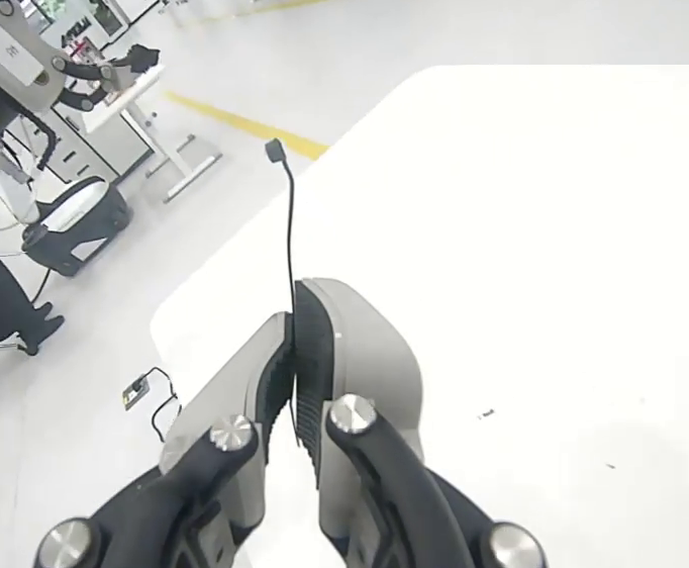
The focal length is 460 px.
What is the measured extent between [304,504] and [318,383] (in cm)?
28.4

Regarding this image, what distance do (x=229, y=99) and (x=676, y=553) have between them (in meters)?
3.921

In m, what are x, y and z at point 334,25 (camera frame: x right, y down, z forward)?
(-0.102, -1.915, 3.461)

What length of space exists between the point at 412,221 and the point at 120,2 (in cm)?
734.9

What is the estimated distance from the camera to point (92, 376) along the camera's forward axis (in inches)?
77.39

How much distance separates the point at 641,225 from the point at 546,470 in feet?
0.690

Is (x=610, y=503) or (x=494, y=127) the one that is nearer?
(x=610, y=503)

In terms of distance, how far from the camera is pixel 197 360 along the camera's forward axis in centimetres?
52.3

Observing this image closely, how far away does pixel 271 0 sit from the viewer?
16.457 ft

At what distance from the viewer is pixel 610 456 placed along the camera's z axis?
28.5 cm

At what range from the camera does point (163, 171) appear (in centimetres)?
334.1

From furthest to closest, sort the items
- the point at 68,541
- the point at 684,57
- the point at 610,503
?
the point at 684,57
the point at 610,503
the point at 68,541

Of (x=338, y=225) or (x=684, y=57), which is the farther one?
(x=684, y=57)

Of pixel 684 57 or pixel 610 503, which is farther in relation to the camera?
pixel 684 57

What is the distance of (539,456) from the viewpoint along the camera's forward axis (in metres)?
0.301

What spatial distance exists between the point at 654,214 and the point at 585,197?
56 mm

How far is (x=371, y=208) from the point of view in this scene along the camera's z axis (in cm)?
56.6

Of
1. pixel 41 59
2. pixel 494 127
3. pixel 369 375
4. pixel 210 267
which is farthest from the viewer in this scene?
pixel 210 267

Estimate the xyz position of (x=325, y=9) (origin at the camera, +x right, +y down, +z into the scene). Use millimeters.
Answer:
(-188, -2253, 3829)

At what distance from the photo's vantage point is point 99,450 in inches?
62.98

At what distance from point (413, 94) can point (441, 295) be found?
401 mm

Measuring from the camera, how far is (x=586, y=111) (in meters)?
0.495

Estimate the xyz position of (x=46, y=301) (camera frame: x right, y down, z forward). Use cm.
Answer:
(-200.7, 12.3, 278.7)
